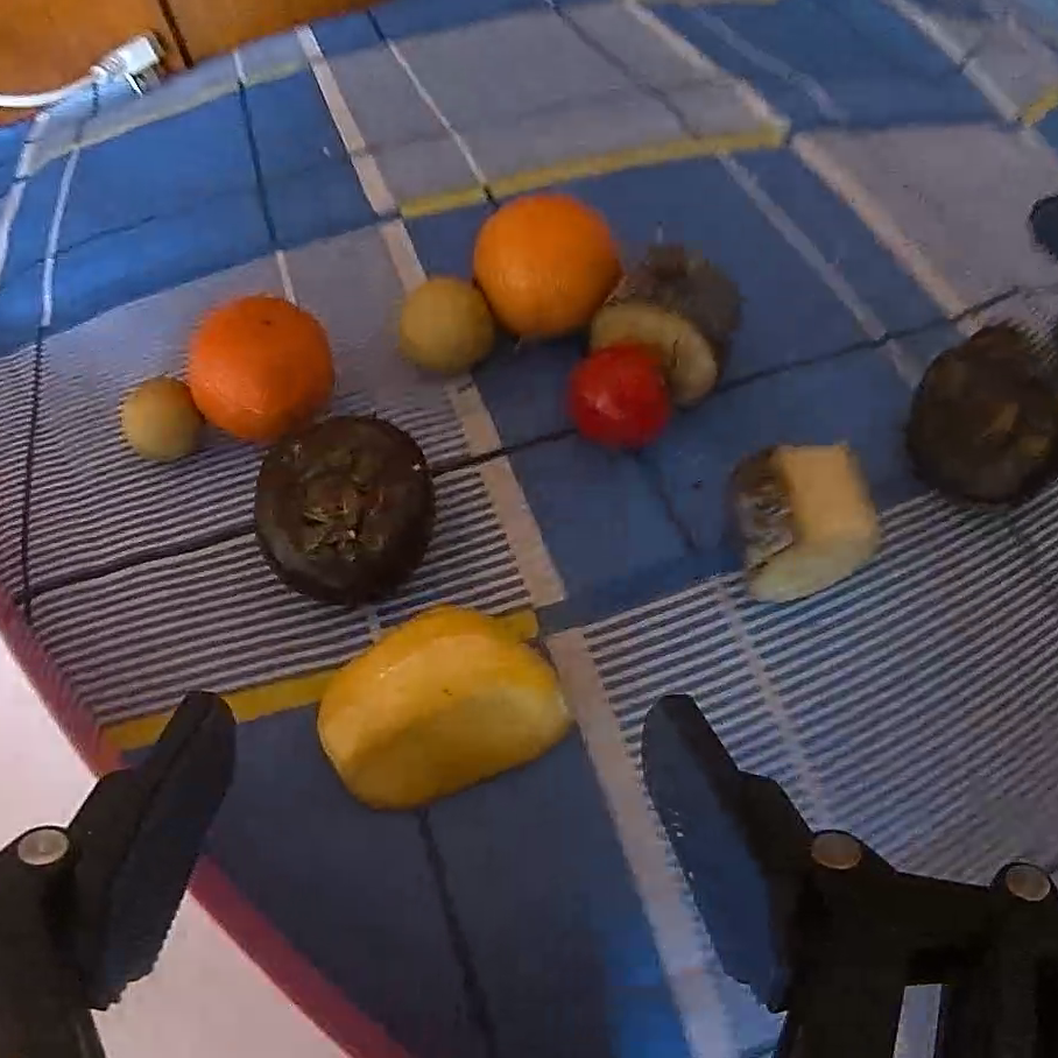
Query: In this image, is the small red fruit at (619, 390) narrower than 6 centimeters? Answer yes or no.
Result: yes
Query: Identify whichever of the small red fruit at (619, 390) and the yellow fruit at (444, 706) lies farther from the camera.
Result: small red fruit
